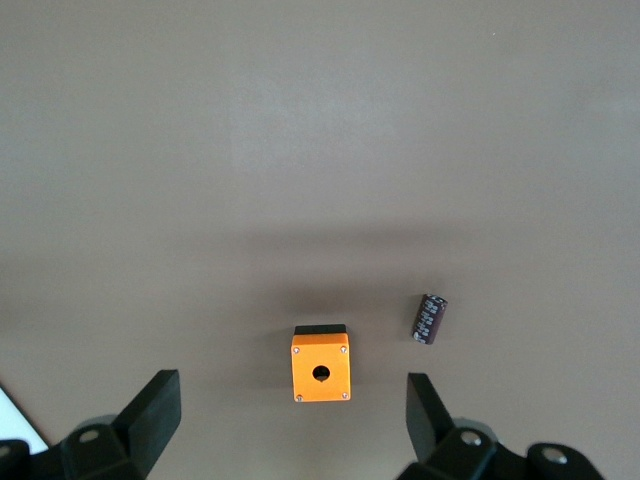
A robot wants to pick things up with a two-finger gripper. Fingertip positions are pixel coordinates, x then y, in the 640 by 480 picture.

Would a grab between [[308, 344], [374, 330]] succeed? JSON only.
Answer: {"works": false, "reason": "finger_hits_object"}

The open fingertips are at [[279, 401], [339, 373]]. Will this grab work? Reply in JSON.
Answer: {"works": false, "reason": "finger_hits_object"}

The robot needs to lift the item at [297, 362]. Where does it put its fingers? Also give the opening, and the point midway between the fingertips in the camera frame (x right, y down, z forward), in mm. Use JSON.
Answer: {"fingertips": [[287, 361], [355, 360]], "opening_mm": 90, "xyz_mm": [-1, 157, 508]}

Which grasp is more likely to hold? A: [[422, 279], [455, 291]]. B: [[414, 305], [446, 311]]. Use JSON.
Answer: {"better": "B", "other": "misses"}

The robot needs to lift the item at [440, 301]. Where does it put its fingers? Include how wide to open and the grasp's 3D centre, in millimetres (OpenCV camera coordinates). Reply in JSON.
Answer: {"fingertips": [[410, 311], [443, 321]], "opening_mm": 48, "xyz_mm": [141, 101, 522]}

